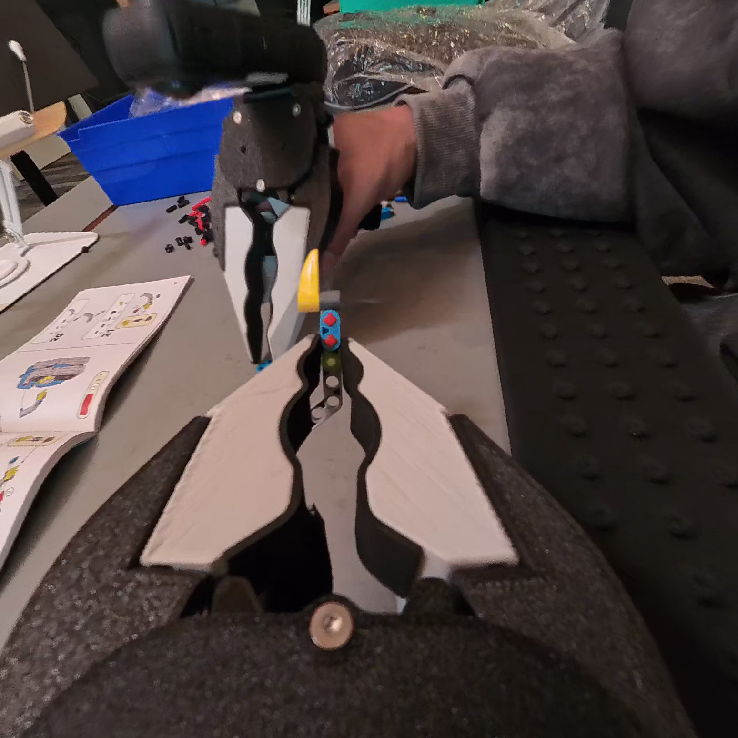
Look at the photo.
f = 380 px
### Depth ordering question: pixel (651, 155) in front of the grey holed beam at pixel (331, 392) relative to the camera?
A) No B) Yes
A

